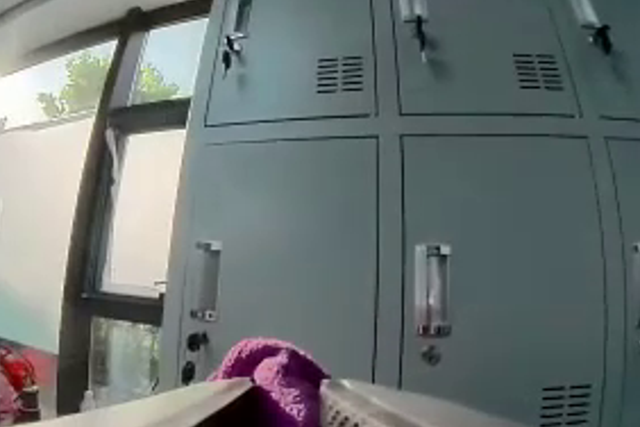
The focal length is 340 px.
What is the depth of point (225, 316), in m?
0.428
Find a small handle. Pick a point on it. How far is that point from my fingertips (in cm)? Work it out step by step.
Where the fingertips would meet: at (272, 365), depth ≈ 10.7 cm
Small handle: at (434, 257), depth ≈ 38.7 cm
Ahead = object depth − fingertip depth = 38.7 − 10.7 = 28.0 cm
Right of the fingertips ≈ 17.4 cm
Down from the fingertips ≈ 1.0 cm
Distance = √(ahead² + right² + down²) = √(28.0² + 17.4² + 1.0²) = 33.0 cm
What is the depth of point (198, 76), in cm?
53.8
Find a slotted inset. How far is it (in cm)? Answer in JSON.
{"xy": [539, 71], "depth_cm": 40.8}
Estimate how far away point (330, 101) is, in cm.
46.9
